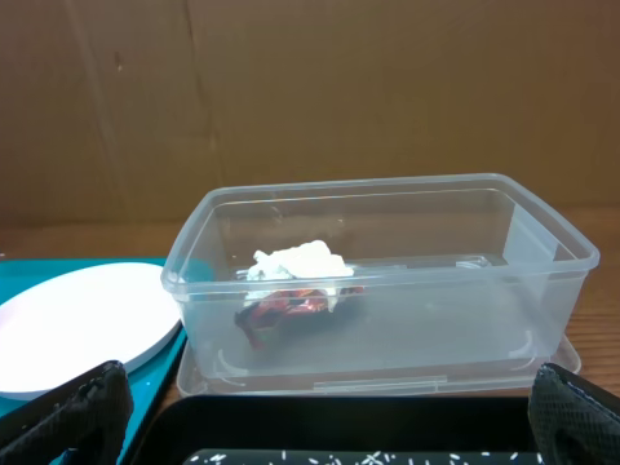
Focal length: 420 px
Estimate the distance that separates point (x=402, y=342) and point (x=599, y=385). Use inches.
They're about 6.1 inches apart.
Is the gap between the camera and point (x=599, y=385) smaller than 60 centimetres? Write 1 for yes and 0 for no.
1
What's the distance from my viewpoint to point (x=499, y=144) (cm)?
That's 57.2 centimetres.
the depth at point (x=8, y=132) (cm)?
Looks like 59.7 centimetres.
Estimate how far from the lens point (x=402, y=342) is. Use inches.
Depth: 12.4 inches.
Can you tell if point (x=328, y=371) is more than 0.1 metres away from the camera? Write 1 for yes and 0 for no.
1
